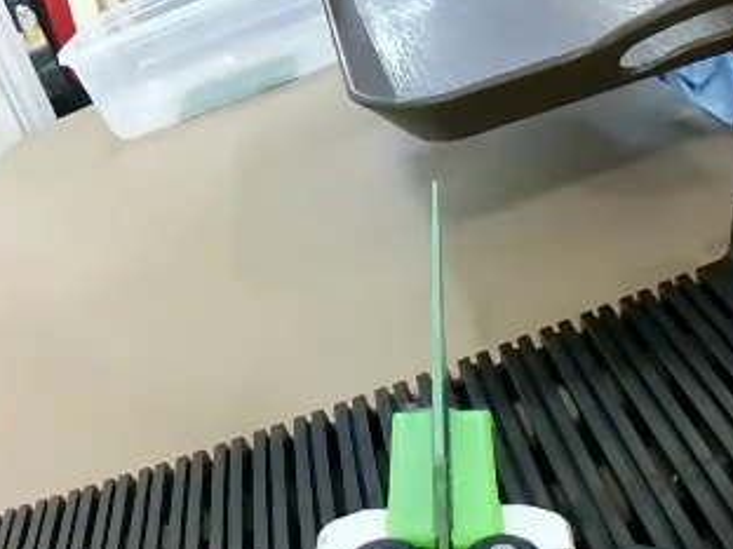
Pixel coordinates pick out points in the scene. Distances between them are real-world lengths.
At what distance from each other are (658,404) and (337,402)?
131mm

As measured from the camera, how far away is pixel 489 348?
0.33 m

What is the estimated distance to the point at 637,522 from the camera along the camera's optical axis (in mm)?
227

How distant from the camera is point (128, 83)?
0.73 metres

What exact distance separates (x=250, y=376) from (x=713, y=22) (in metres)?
0.24

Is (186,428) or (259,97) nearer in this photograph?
(186,428)

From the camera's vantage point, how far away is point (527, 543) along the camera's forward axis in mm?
119

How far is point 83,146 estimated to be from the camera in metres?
0.82

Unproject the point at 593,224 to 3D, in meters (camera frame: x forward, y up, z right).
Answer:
(0.383, 0.023, 0.105)

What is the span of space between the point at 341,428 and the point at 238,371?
0.10m

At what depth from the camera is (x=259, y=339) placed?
0.40m

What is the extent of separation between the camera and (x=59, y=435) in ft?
1.26

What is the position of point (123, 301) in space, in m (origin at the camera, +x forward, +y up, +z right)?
(0.484, -0.017, -0.143)

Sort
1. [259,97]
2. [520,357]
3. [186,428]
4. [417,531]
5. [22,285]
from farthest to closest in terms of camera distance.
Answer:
[259,97]
[22,285]
[186,428]
[520,357]
[417,531]

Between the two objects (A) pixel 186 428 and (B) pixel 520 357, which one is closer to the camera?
(B) pixel 520 357

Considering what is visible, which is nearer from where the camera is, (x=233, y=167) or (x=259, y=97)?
(x=233, y=167)

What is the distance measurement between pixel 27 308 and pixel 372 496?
354mm

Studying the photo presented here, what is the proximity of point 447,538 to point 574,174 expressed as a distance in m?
0.33

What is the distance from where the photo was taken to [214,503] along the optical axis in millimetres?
279

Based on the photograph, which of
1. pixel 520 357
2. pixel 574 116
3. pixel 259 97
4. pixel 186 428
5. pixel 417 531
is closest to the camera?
pixel 417 531

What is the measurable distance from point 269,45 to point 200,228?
0.26 metres

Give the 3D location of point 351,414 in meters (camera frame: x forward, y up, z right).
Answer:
(0.302, -0.050, -0.006)

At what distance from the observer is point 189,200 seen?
0.59 metres
